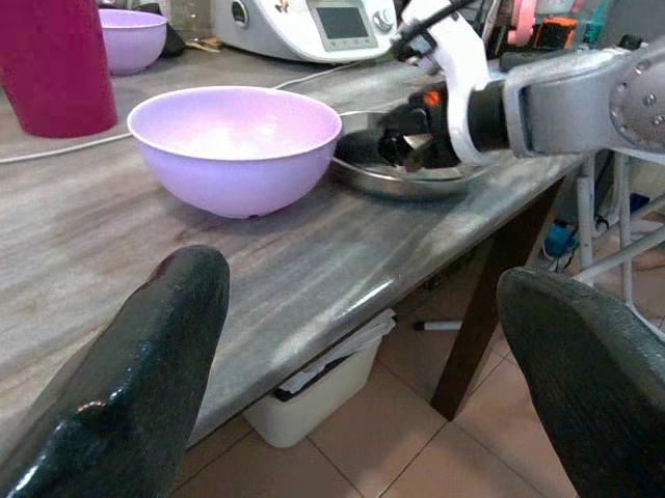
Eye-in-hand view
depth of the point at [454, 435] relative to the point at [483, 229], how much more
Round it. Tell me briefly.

Roughly 61 cm farther from the camera.

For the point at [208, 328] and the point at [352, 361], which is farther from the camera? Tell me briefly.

The point at [352, 361], I'd say.

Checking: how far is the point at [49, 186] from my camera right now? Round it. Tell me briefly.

Approximately 31 cm.

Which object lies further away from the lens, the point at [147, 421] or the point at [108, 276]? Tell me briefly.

I think the point at [108, 276].

